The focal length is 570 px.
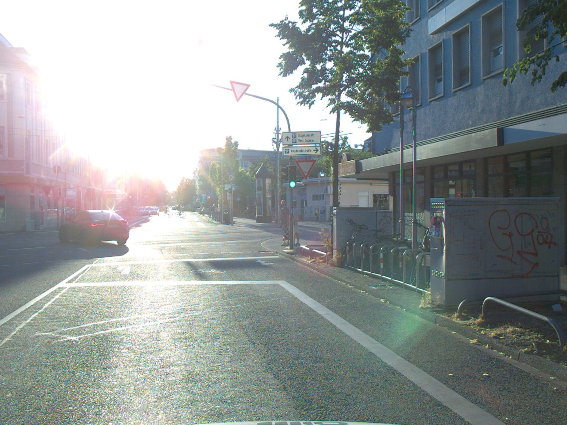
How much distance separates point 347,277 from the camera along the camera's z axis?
12.7 m

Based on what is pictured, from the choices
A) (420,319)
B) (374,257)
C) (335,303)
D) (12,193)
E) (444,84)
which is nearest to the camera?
(420,319)

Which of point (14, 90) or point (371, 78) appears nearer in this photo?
point (371, 78)

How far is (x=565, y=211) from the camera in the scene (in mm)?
9223

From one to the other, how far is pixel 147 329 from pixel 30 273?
8.18 meters

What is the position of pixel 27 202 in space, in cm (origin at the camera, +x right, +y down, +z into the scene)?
(-1835, -70, 4072)

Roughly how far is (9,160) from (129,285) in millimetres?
32632

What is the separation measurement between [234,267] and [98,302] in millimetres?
6039

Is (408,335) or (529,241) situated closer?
(408,335)

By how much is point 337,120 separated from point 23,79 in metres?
31.4

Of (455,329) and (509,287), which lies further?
(509,287)

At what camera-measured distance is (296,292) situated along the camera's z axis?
10911 millimetres

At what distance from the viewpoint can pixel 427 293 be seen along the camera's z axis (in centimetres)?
953

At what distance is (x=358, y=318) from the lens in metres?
8.30

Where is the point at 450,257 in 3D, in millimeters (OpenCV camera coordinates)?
(2561, 654, 8840)

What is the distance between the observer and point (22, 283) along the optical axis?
12.1 metres

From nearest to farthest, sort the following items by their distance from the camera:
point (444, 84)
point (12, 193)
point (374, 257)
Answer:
point (374, 257) → point (444, 84) → point (12, 193)

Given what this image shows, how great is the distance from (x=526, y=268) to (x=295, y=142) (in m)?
13.8

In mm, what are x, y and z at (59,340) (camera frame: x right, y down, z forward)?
(-2671, 1454, 6768)

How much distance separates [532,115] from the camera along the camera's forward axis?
1475cm

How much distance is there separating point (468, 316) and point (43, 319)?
236 inches

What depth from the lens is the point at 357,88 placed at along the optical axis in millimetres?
16255

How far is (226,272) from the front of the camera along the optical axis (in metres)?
14.2
